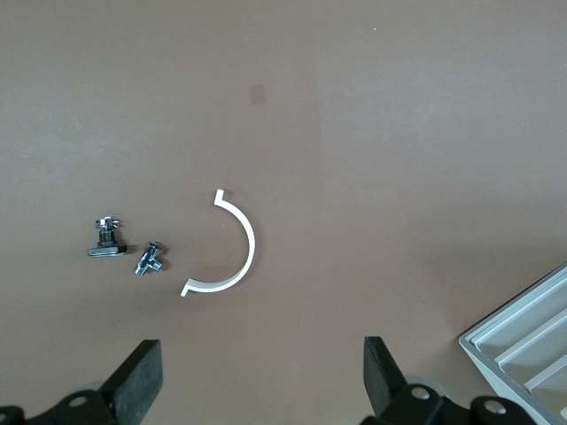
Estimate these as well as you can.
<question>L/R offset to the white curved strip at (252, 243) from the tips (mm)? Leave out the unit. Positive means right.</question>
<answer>-48</answer>
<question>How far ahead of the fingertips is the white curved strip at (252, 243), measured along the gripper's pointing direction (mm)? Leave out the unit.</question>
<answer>418</answer>
